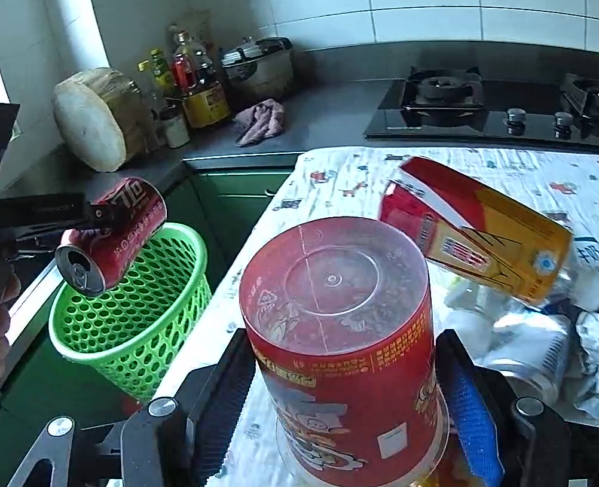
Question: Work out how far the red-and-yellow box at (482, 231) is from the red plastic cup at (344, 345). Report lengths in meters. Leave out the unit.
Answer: 0.174

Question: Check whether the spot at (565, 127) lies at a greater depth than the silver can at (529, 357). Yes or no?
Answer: Yes.

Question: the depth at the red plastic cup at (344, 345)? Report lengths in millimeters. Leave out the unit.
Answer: 89

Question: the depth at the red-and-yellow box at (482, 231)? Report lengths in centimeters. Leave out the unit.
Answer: 22.1

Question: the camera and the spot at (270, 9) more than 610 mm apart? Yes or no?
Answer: Yes.

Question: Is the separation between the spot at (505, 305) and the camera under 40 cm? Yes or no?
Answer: Yes.

